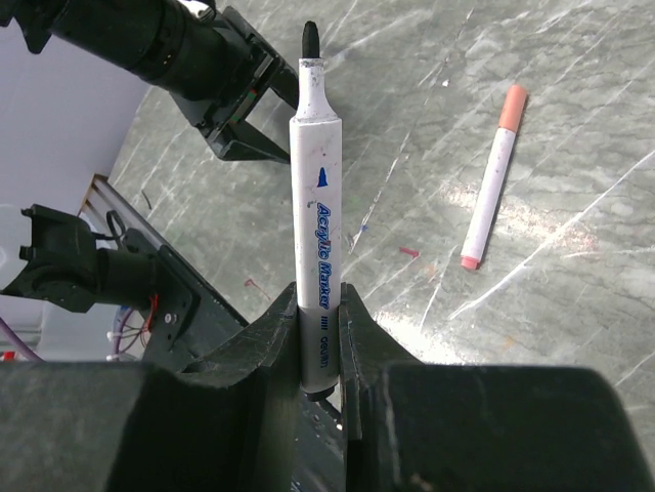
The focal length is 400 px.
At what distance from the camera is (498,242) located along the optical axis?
0.254m

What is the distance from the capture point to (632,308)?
206mm

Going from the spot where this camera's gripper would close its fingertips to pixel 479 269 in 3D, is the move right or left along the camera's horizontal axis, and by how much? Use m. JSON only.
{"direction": "right", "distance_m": 0.098}

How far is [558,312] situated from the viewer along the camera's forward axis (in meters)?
0.226

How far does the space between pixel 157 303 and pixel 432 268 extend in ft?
1.093

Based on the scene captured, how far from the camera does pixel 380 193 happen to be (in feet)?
1.041

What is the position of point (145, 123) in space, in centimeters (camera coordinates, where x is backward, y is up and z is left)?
(-60.4, 18.2, 28.7)

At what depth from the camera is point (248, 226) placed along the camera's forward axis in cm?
40.6

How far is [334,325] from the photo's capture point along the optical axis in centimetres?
11.8

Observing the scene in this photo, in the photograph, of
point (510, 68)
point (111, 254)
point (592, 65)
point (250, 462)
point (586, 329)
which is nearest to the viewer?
point (250, 462)

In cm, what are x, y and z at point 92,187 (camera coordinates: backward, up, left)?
(-66.9, 9.6, 40.8)

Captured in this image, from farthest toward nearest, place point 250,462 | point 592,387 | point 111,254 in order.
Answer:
point 111,254 > point 250,462 > point 592,387

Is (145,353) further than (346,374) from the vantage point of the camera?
Yes

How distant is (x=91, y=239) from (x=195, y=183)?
0.129 metres

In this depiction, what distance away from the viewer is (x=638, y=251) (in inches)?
8.24

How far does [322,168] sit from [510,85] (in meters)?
0.228

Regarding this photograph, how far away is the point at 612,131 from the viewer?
22.8 cm

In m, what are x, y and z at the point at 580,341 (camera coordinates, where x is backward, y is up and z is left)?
(-0.217, -0.053, -0.133)

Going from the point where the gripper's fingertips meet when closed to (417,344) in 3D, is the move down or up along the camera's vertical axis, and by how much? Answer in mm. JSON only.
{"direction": "down", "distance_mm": 50}

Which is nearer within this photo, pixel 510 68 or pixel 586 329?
pixel 586 329

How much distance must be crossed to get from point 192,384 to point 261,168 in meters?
0.387

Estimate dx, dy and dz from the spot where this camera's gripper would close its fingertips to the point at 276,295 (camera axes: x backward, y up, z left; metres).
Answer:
(-0.213, -0.028, 0.047)

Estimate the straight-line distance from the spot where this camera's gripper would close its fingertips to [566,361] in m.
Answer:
0.156

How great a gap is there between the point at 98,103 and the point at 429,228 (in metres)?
0.589

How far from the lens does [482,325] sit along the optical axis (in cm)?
25.0

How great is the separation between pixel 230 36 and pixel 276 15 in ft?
0.615

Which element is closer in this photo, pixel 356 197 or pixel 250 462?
pixel 250 462
